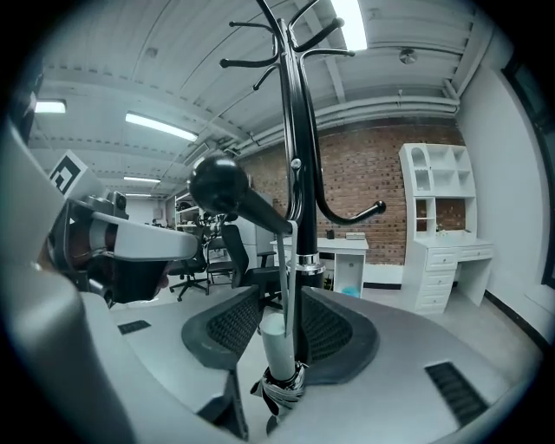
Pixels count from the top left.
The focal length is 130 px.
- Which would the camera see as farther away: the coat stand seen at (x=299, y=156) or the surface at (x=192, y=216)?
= surface at (x=192, y=216)
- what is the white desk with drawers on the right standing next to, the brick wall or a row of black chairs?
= the brick wall
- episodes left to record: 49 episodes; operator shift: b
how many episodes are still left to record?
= there are 49 episodes left to record.
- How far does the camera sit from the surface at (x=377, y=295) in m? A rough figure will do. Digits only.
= 1.4
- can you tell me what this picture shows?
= it's a fisheye view from a gripper right up against a black coat stand, in a room with a brick wall, white furniture and office chairs.
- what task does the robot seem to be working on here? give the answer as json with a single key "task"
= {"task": "hanging something on or taking something off a coat stand"}
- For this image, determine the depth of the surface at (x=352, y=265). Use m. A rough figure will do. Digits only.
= 1.7
